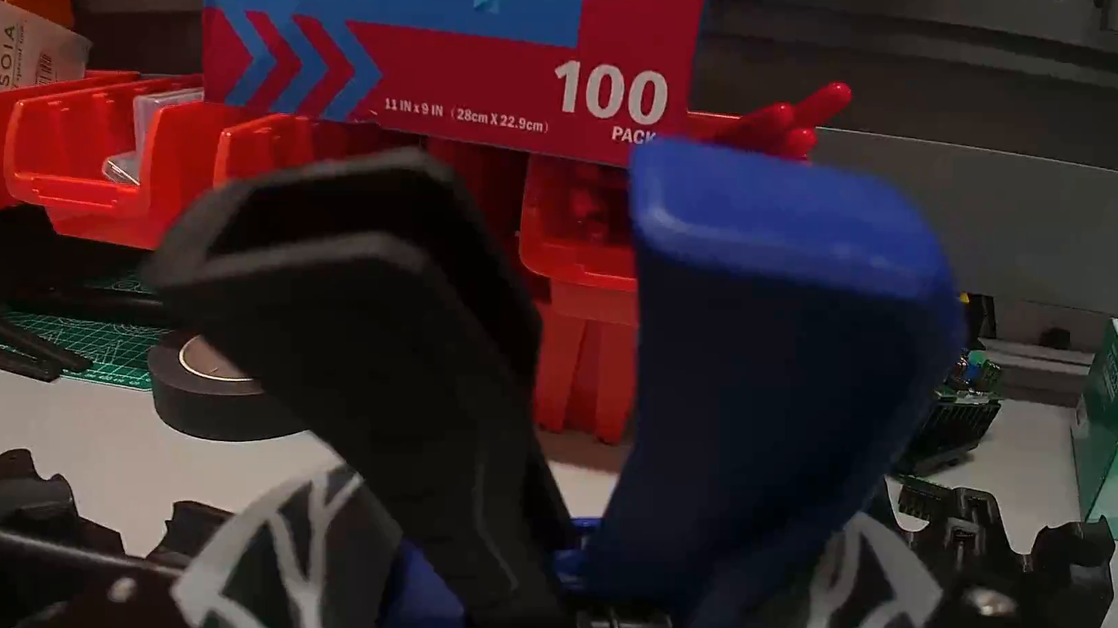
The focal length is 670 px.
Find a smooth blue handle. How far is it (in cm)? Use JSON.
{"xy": [800, 315], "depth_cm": 5.6}
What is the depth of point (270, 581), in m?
0.079
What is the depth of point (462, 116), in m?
0.228
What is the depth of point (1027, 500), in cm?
30.6
